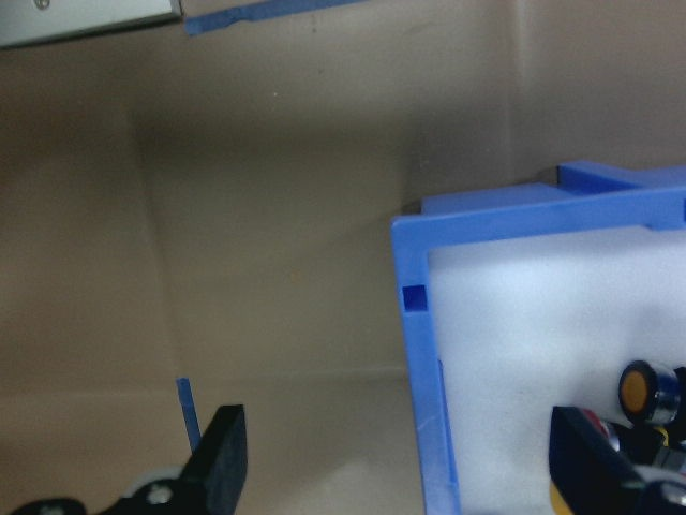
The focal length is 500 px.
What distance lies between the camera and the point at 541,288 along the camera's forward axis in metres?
0.30

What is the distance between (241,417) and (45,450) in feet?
1.10

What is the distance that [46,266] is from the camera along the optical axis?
1.130ft

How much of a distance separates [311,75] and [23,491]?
1.293 ft

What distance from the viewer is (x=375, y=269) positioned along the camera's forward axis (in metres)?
0.32

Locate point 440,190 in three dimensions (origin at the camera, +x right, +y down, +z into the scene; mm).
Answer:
(56, -41, 300)

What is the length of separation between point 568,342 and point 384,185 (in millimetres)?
147

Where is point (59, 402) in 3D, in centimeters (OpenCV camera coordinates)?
(-21.6, 10.8, 37.1)

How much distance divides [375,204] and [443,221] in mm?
142

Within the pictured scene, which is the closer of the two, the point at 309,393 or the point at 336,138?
the point at 336,138

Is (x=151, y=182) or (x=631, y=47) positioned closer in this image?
(x=631, y=47)

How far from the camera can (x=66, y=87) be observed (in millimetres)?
313

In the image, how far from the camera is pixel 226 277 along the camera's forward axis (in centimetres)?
33.0

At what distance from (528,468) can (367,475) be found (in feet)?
0.36

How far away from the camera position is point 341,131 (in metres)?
0.30

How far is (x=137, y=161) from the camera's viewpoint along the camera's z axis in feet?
1.04

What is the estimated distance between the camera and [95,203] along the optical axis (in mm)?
329

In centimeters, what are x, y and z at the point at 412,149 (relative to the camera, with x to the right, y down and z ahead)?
(3.9, -6.5, 29.6)

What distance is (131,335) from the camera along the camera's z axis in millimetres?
349

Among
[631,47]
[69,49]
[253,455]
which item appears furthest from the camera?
[253,455]

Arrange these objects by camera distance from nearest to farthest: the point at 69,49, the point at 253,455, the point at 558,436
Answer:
the point at 558,436 → the point at 69,49 → the point at 253,455

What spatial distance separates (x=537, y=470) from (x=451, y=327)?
0.11 m

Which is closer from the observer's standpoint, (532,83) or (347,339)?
(532,83)
